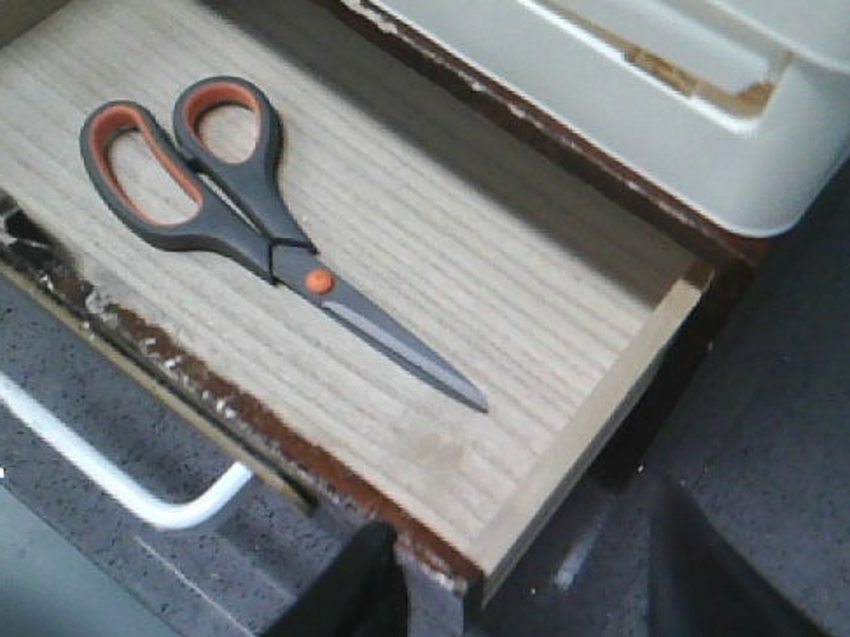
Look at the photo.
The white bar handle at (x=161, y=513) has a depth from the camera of 252 millimeters.
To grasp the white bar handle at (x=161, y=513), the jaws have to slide left.
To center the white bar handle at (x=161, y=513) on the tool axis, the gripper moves 107 millimeters left and 64 millimeters down.
